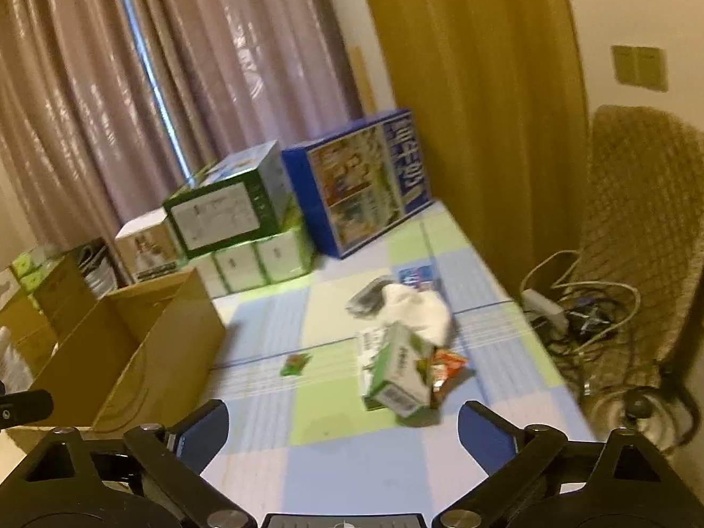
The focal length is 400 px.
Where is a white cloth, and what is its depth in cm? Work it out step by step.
Position in the image: (422, 312)
Edge pixels: (383, 296), (450, 325)
Span in the image = sqrt((450 - 383)^2 + (325 - 296)^2) = 73 px
True span ≈ 9.5 cm
Depth = focal length * true span / span in the image = 400 * 9.5 / 73 = 52.1 cm
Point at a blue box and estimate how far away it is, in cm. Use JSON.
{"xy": [358, 181], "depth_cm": 73.4}
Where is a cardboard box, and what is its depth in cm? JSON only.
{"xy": [136, 363], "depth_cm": 42.1}
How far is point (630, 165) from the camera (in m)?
0.636
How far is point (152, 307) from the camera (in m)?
0.646
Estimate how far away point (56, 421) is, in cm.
46.7
